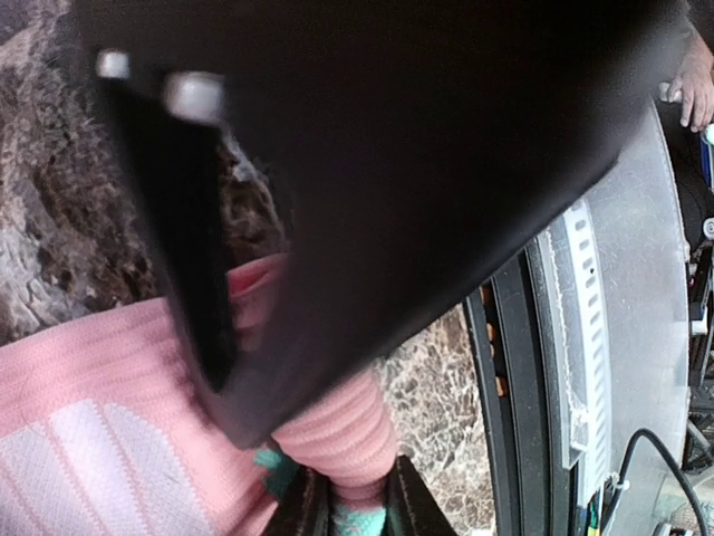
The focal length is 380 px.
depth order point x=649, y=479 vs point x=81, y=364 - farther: Point x=649, y=479
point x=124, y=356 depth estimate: 0.068 meters
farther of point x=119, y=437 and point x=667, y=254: Point x=667, y=254
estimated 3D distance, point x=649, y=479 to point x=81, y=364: 0.519 meters
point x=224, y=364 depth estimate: 0.064 meters
